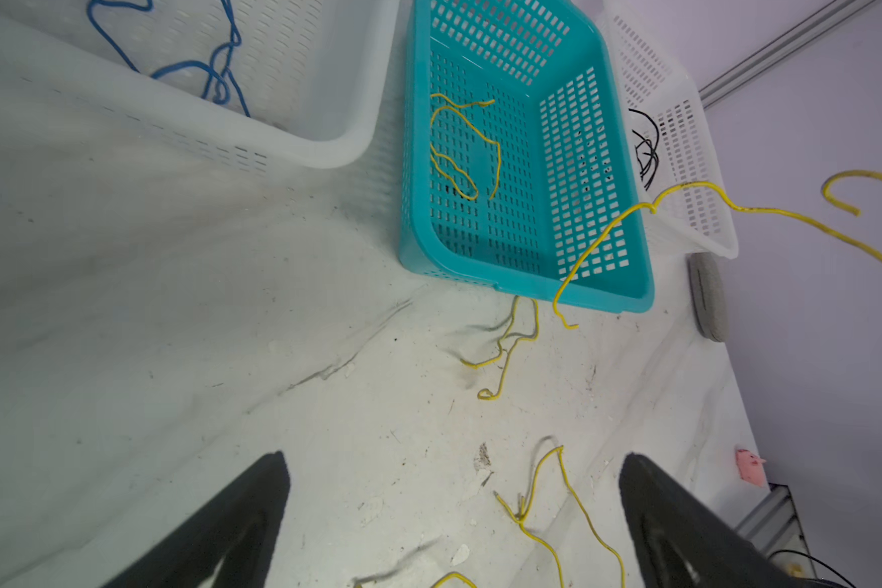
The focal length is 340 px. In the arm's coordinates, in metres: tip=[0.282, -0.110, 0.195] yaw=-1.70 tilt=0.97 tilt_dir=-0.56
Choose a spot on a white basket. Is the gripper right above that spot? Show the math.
White basket: at (311, 58)
Where the gripper would land: (321, 450)
Error right in the picture ≈ -0.054 m
Error up in the picture ≈ 0.301 m
Picture right, in the arm's axes = (cos(yaw), sin(yaw)) = (cos(-1.70), sin(-1.70)) = (-0.129, -0.992)
Picture up, in the arm's axes = (-sin(yaw), cos(yaw)) = (0.992, -0.129)
Move = error right · picture right + error up · picture up = -0.054 · (-0.129, -0.992) + 0.301 · (0.992, -0.129) = (0.306, 0.015) m
New position = tip + move = (0.282, -0.110) + (0.306, 0.015) = (0.588, -0.095) m
Length of the move = √(0.306² + 0.015²) = 0.306 m
Lined up (within 0.02 m)? 0.306 ≥ 0.02, so no
